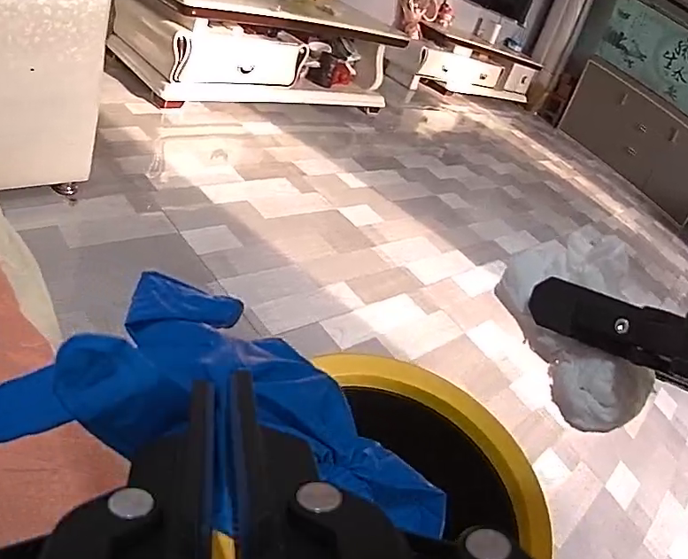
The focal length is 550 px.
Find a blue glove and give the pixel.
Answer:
(179,392)

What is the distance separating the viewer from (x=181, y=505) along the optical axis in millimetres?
78

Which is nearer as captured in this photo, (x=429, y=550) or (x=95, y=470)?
(x=429, y=550)

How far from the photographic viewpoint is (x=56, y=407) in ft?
0.401

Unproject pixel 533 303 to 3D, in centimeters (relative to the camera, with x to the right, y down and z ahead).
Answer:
(7.4, 0.9, 20.1)

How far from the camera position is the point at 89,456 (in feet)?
1.061

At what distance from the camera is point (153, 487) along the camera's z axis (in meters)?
0.082

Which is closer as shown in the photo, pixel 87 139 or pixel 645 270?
pixel 87 139

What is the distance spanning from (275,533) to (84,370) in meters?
0.076

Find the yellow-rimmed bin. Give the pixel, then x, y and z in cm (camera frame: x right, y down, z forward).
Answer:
(515,481), at (15.0, 16.5, 42.0)

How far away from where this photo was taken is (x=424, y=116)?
3.165 metres

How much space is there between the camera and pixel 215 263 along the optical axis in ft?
4.451

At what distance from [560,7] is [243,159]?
4096mm

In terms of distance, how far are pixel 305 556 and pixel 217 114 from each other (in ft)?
7.142

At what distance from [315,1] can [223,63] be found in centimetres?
76.6

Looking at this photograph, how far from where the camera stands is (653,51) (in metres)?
4.138

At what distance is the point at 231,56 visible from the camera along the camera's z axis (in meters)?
1.969

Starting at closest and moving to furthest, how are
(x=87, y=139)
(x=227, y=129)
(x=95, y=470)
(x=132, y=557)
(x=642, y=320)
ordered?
(x=132, y=557) → (x=642, y=320) → (x=95, y=470) → (x=87, y=139) → (x=227, y=129)

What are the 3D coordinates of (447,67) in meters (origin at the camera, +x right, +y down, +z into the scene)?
(0.800, -1.485, 3.675)
